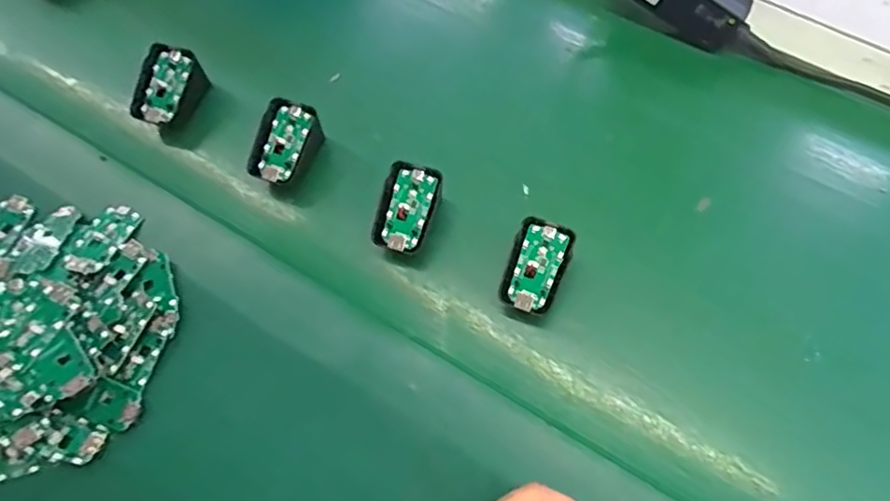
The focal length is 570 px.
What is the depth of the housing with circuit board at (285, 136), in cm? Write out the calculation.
Endpoints: (304, 103), (271, 183)
Actual size ≈ 7.2 cm
Apparent size = √((304 - 271)² + (183 - 103)²) = 87 px
Depth = focal length · actual size / apparent size = 570 · 7.2 / 87 = 47.2 cm
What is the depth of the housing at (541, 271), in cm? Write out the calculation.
Endpoints: (551, 222), (522, 312)
Actual size ≈ 7.1 cm
Apparent size = √((551 - 522)² + (312 - 222)²) = 95 px
Depth = focal length · actual size / apparent size = 570 · 7.1 / 95 = 42.6 cm
